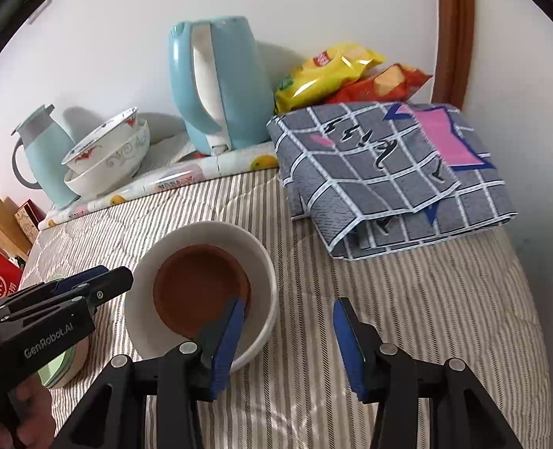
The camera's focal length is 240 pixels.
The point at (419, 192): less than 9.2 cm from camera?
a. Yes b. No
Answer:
b. No
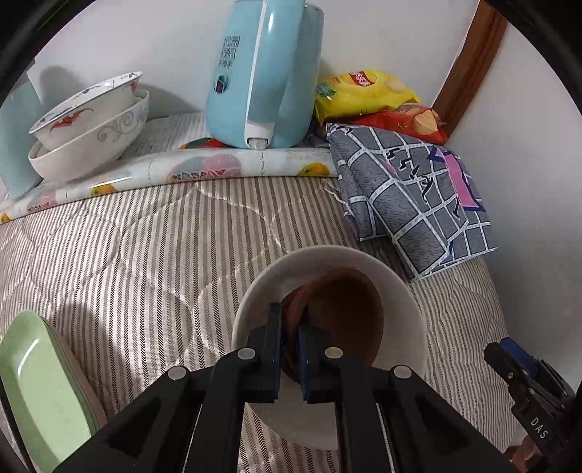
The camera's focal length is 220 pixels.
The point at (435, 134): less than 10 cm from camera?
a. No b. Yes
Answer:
a. No
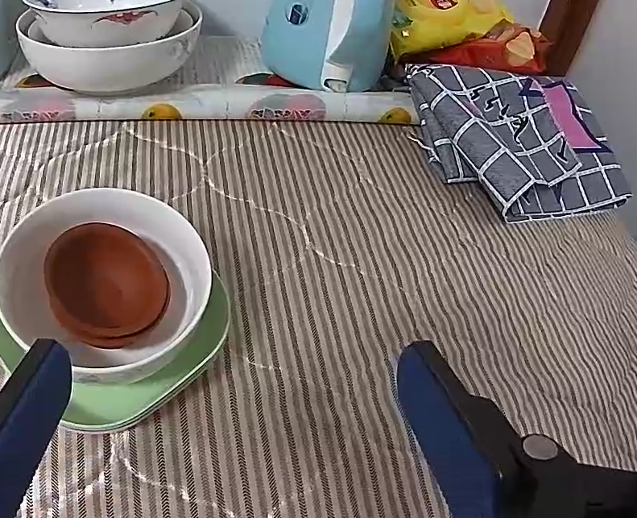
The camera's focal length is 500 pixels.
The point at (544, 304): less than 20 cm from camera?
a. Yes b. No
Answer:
b. No
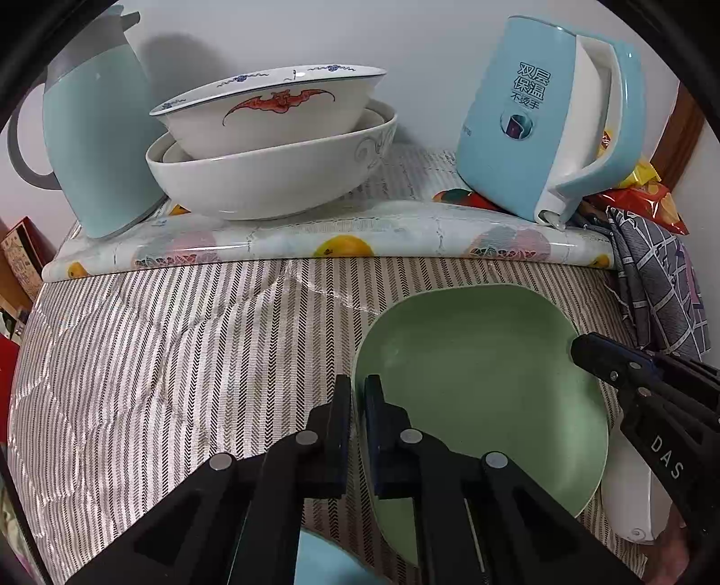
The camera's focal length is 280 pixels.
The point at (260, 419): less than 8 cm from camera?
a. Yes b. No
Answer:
b. No
